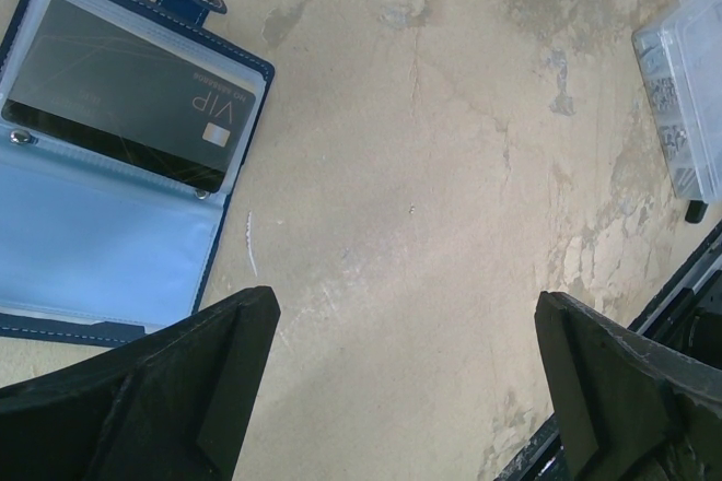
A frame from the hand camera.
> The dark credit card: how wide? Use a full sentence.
In reality, the dark credit card is 53 mm wide.
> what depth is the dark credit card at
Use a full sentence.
The camera depth at the dark credit card is 200 mm.
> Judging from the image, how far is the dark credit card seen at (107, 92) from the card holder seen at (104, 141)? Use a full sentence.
The real-world distance between the dark credit card seen at (107, 92) and the card holder seen at (104, 141) is approximately 21 mm.
